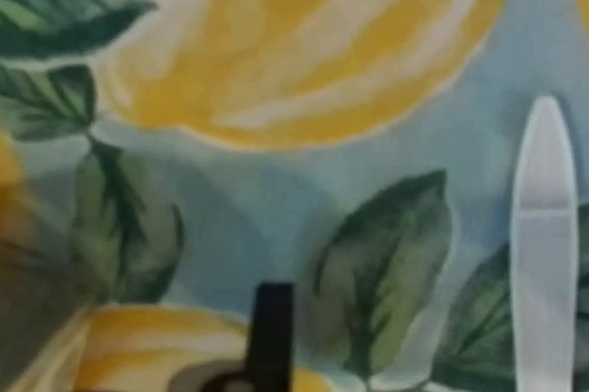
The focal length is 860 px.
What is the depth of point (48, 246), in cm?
17.0
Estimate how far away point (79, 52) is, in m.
0.16
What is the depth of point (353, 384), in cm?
17.2
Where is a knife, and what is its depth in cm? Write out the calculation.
Location: (547, 314)
Endpoints: (511, 309), (576, 309)
Size in pixels = 576 − 511 = 65 px
Real size ≈ 1.2 cm
Distance = focal length × real size ÷ size in pixels = 860 × 1.2 ÷ 65 = 15.9 cm
